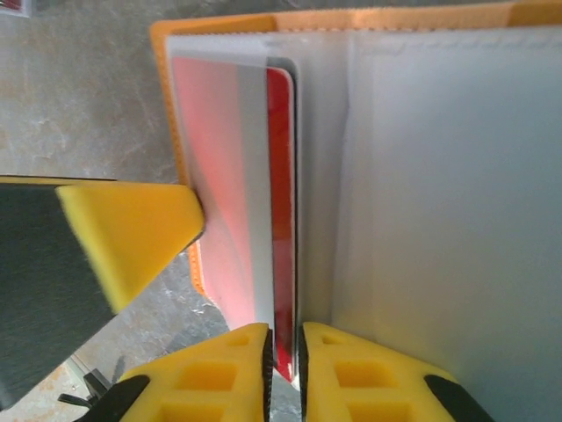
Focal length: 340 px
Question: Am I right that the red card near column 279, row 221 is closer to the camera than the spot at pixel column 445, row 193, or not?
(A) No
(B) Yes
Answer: A

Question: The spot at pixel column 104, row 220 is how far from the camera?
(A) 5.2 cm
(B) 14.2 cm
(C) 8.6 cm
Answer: C

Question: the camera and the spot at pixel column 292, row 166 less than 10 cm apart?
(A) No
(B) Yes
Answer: B

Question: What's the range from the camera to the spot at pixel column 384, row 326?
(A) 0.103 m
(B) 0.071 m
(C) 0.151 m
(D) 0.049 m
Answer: B

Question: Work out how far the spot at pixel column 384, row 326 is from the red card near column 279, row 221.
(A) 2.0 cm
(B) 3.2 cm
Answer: B

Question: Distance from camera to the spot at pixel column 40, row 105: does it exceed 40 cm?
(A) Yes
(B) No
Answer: B

